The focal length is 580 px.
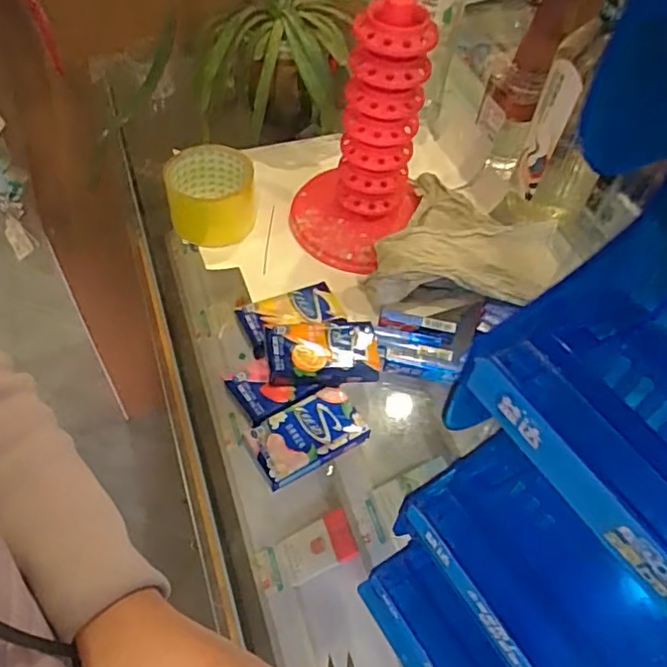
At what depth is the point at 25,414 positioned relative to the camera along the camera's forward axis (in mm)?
333

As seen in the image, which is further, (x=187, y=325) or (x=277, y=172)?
(x=187, y=325)

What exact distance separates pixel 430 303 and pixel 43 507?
1.297 feet

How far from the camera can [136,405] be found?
1.373 meters

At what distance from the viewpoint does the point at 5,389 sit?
335 mm

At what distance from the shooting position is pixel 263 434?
0.455 meters

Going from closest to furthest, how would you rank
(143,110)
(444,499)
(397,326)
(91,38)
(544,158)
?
(444,499)
(397,326)
(544,158)
(143,110)
(91,38)

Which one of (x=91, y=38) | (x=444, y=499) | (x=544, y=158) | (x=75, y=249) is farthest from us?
(x=75, y=249)

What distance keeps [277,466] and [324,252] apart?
0.249 m

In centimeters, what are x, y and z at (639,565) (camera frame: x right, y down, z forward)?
(8.5, 6.5, 16.1)

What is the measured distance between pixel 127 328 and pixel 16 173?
504 millimetres

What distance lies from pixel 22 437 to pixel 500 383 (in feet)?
0.887

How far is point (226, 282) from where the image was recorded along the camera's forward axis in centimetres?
86.4

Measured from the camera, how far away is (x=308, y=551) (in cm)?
65.8

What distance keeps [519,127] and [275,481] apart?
1.568 feet

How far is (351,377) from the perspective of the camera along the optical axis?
0.485 meters

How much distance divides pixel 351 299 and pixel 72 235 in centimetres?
70.5

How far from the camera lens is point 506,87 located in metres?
0.617

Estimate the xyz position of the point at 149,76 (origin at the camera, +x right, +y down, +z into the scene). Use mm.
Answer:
(-236, -320, 764)

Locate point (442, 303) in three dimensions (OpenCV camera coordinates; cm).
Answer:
(10.4, -2.6, 57.4)

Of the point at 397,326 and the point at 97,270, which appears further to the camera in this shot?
the point at 97,270

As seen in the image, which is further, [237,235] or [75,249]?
[75,249]

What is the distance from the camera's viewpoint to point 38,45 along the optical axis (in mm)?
769
